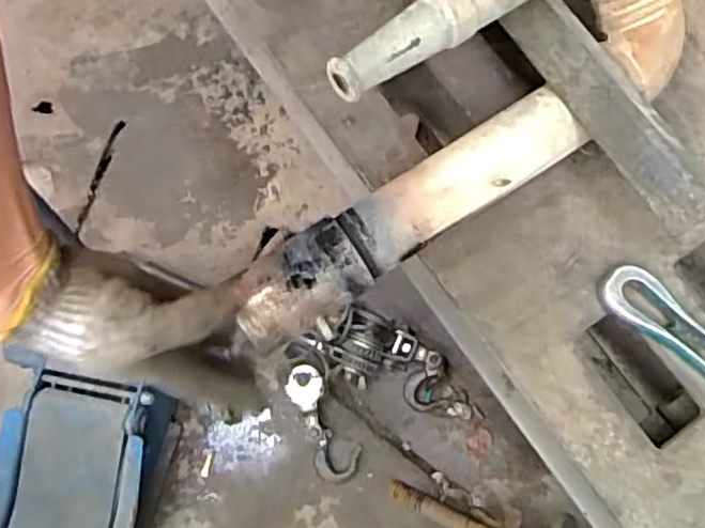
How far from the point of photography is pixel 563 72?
51.8cm

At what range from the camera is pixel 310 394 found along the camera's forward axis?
1.03 metres

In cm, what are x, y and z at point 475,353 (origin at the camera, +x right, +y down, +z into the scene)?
(12.0, 8.7, 65.0)

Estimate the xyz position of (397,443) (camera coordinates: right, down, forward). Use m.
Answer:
(0.070, 0.278, 1.047)

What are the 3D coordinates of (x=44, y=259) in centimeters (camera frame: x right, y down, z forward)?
(-18.5, -0.3, 41.9)

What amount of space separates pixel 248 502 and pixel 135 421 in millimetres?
222

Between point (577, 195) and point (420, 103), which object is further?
point (420, 103)

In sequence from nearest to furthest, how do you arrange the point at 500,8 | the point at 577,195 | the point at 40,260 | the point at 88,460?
the point at 40,260, the point at 500,8, the point at 577,195, the point at 88,460

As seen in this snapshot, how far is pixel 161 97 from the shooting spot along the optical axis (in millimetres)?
1258

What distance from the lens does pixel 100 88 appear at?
1.27 metres

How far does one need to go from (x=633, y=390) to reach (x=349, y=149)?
356 mm

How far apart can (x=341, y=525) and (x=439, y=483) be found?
156mm

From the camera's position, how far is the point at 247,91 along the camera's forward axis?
1.24m

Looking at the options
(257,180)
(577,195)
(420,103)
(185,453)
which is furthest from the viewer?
(257,180)

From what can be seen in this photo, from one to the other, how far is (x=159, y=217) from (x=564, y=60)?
820mm

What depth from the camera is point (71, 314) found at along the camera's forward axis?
16.76 inches

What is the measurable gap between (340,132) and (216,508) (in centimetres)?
67.8

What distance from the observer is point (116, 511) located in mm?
939

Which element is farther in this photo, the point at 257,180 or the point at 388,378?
the point at 257,180

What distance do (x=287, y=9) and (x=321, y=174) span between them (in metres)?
0.55

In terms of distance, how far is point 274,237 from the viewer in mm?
1150

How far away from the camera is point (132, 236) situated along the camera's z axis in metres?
1.16

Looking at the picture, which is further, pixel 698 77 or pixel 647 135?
pixel 698 77
